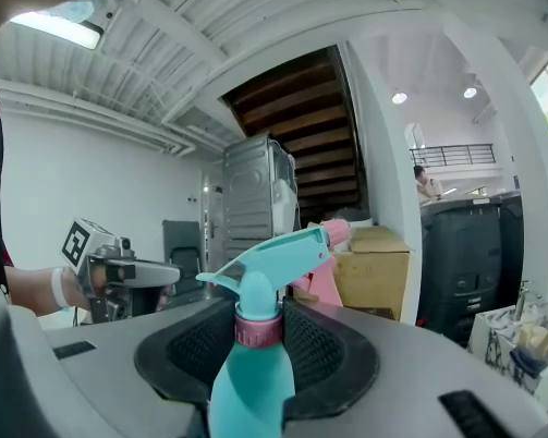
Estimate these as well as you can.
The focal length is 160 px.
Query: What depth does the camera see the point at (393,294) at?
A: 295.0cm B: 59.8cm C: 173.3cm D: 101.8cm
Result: B: 59.8cm
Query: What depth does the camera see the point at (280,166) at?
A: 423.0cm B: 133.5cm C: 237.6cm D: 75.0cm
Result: B: 133.5cm
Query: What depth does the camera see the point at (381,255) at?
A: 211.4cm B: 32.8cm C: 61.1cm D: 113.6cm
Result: C: 61.1cm
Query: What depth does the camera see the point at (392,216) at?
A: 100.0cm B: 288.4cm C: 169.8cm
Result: A: 100.0cm
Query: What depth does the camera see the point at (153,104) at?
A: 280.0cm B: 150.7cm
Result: B: 150.7cm
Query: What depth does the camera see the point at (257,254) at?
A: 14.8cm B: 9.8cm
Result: B: 9.8cm
